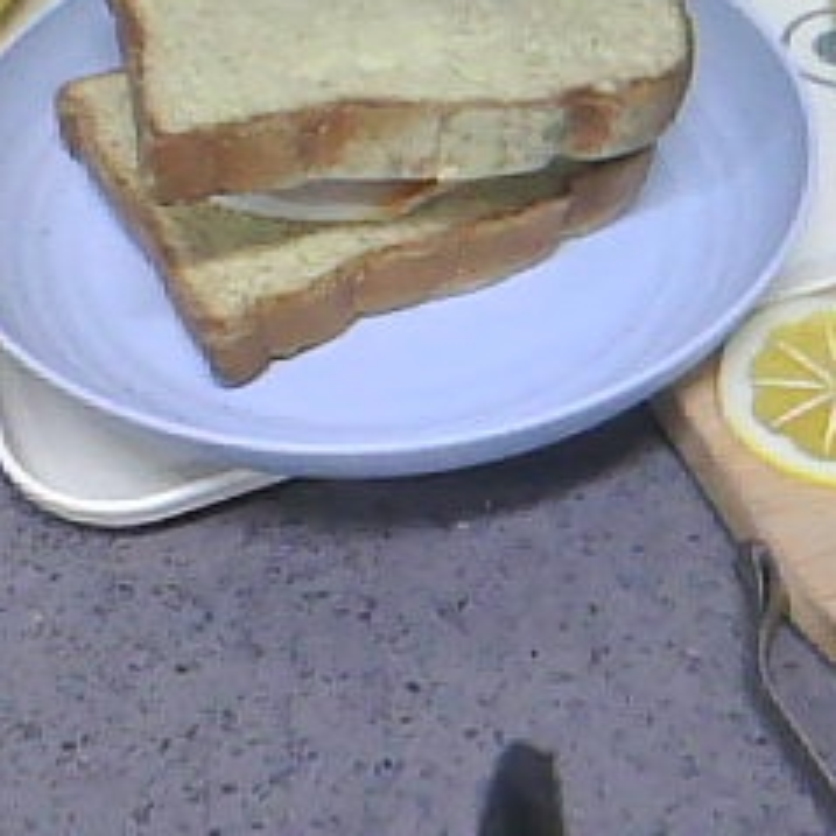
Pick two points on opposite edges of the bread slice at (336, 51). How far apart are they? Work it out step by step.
True size ≈ 13.9 cm
Edges: (126, 67), (692, 25)
Size in the image = √((692 − 126)² + (67 − 25)²) = 568 px
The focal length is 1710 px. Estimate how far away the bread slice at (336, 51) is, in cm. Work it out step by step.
Depth = focal length × true size / size in the image = 1710 × 13.9 / 568 = 41.8 cm
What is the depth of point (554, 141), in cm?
40.2
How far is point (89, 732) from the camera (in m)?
0.39
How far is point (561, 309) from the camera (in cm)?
44.1
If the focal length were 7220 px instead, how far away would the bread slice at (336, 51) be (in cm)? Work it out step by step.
Depth = focal length × true size / size in the image = 7220 × 13.9 / 568 = 176.7 cm
